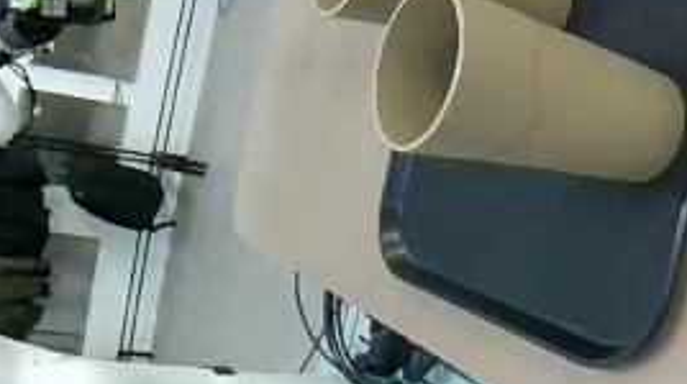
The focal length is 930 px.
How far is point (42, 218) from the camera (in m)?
3.90
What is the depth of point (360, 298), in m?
0.82
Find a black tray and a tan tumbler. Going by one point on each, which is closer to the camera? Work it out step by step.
Black tray: pixel (562, 259), depth ≈ 57.4 cm
Tan tumbler: pixel (488, 85), depth ≈ 41.7 cm
Depths: 41.7 < 57.4
Closer to the camera: tan tumbler
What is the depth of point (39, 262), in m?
3.93
